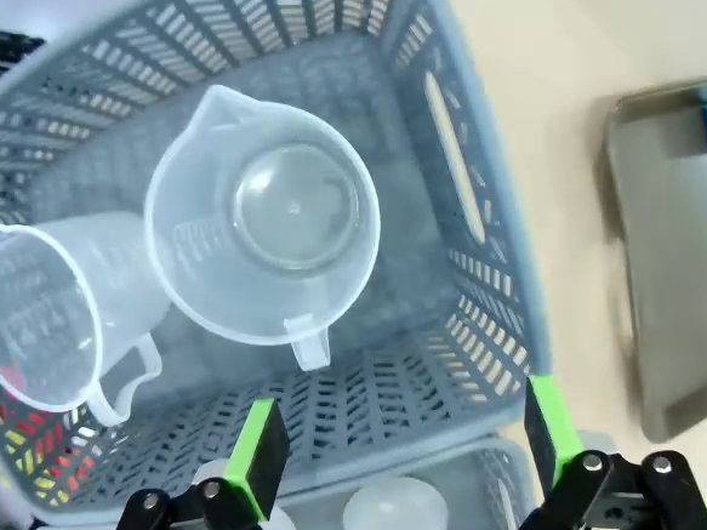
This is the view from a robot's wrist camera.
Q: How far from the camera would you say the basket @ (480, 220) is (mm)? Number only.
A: 191
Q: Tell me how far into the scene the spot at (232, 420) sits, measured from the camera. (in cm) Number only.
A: 25.0
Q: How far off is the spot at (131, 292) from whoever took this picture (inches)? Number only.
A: 8.6
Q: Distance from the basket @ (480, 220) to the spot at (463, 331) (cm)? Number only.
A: 8.7
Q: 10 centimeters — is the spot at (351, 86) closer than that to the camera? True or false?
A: False
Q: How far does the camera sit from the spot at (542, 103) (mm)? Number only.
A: 271
